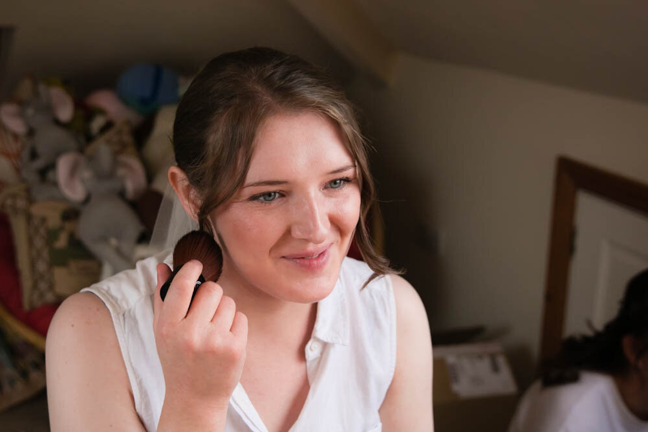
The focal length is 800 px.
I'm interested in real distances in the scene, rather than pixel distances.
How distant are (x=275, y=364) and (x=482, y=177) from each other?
186 cm

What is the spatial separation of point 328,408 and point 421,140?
215 cm

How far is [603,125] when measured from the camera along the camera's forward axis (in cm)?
237

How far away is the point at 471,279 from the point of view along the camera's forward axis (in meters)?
3.13

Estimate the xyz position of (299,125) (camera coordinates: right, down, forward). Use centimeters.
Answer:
(-3, -13, 113)

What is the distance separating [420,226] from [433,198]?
175 mm

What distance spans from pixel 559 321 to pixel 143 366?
1794 mm

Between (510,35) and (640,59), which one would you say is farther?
(510,35)

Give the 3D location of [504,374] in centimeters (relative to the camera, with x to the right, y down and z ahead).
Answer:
(60, 53, 266)

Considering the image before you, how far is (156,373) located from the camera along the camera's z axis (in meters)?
1.19

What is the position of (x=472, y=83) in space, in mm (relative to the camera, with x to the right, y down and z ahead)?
(532, -477, 2940)

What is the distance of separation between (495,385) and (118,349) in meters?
1.72

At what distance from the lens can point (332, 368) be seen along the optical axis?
1.30 meters

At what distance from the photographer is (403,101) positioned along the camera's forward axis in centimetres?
334

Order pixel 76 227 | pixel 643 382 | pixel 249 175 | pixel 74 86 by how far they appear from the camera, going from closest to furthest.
pixel 249 175, pixel 643 382, pixel 76 227, pixel 74 86

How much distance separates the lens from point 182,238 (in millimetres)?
1163

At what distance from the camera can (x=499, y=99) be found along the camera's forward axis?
2821 mm

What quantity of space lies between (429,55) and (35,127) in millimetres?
1489

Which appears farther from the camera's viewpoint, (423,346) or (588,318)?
(588,318)

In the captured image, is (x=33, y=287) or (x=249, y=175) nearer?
(x=249, y=175)

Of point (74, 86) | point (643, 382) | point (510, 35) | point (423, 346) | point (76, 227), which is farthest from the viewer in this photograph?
point (74, 86)

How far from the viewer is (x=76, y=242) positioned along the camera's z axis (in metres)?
2.81

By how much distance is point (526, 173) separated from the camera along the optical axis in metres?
2.76
